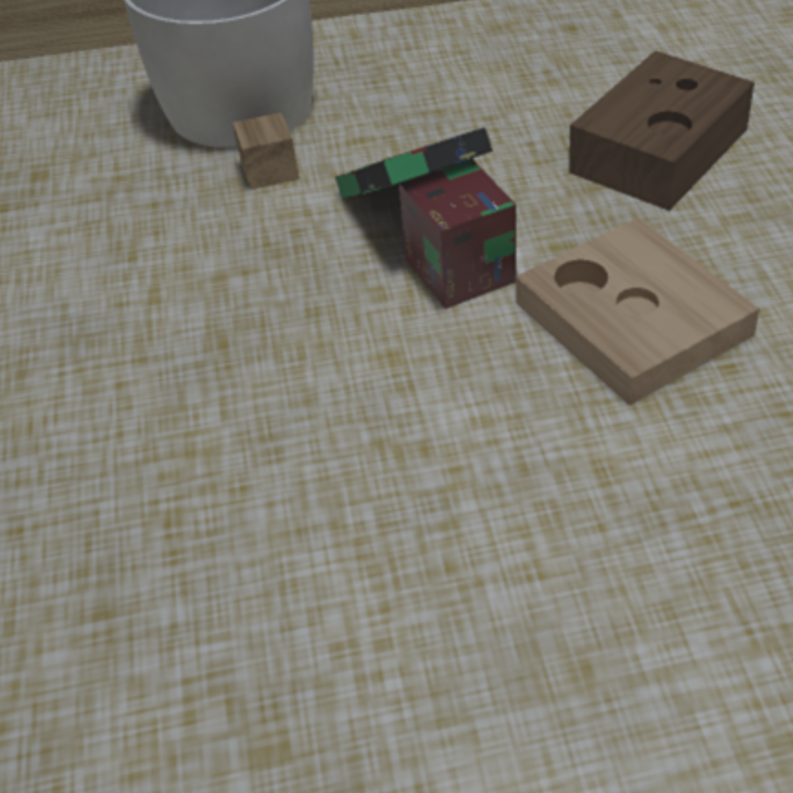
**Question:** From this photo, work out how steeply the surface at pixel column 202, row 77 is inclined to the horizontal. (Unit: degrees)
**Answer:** 87

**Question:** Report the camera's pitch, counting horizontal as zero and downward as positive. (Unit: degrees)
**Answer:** 46

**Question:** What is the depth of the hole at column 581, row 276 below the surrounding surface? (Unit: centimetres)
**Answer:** 1.7

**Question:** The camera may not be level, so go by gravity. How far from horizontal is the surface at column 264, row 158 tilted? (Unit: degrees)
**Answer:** 90

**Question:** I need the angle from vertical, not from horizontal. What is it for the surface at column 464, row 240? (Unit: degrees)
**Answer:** 0

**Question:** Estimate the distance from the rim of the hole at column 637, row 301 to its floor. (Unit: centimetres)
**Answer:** 0.7

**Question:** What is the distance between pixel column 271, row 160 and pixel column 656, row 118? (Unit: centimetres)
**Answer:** 23.8

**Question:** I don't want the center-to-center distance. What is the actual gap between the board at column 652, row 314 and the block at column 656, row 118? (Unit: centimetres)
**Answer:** 3.8

